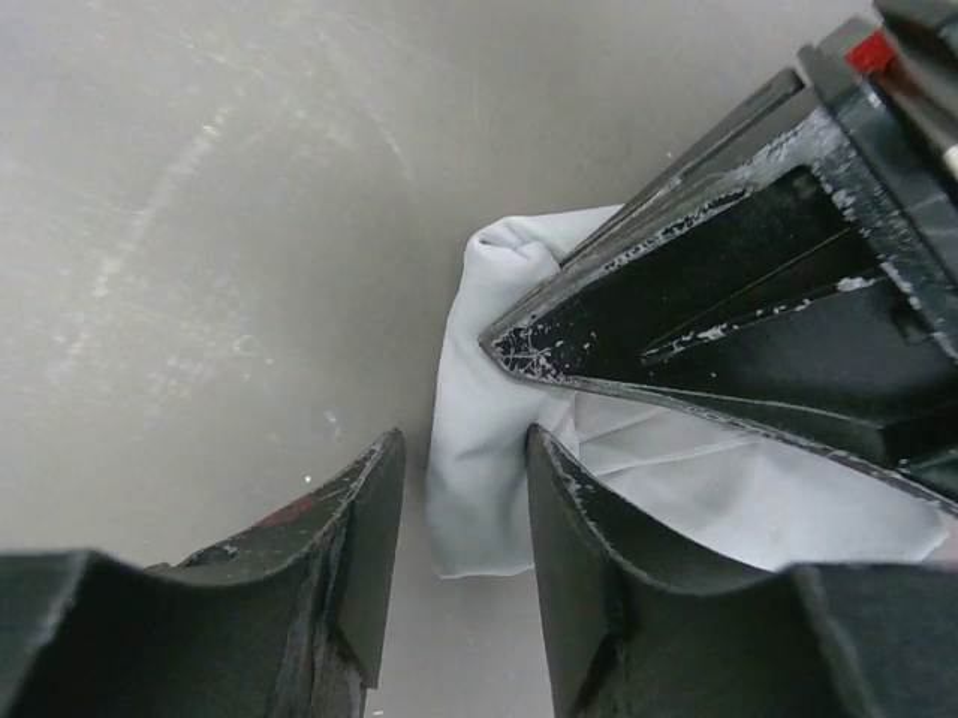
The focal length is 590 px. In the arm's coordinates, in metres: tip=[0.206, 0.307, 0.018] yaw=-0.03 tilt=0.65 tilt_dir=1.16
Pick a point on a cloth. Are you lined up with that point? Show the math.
Cloth: pixel (770, 504)
Going straight down, the gripper lands at: (464, 443)
Gap right in the picture ≈ 0.100 m
Gap up in the picture ≈ -0.031 m
Picture right, in the arm's axes = (cos(yaw), sin(yaw)) = (cos(-0.03), sin(-0.03)) = (1.000, -0.030)
Picture up, in the arm's axes = (-sin(yaw), cos(yaw)) = (0.030, 1.000)
Move = gap right × picture right + gap up × picture up = 0.100 × (1.000, -0.030) + (-0.031) × (0.030, 1.000) = (0.099, -0.034) m
Goal = tip + move = (0.206, 0.307) + (0.099, -0.034) = (0.305, 0.273) m
Length of the move = √(0.099² + (-0.034)²) = 0.105 m
Lined up (within 0.02 m)? 0.105 ≥ 0.02, so no
